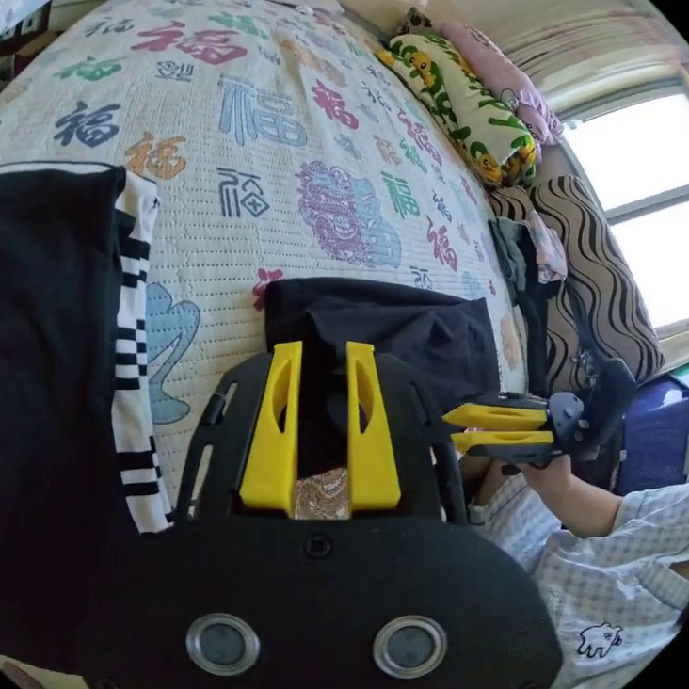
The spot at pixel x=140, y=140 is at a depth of 16cm.
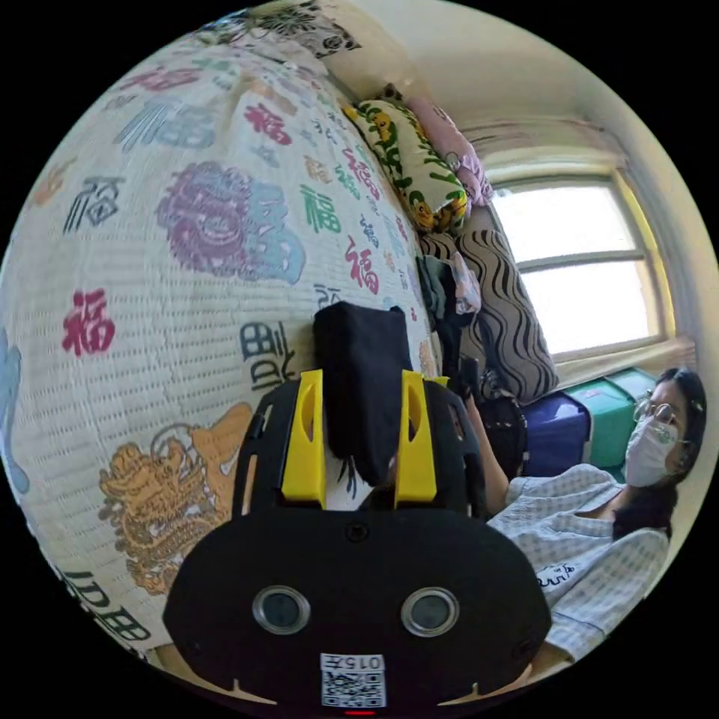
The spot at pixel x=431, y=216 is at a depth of 94cm.
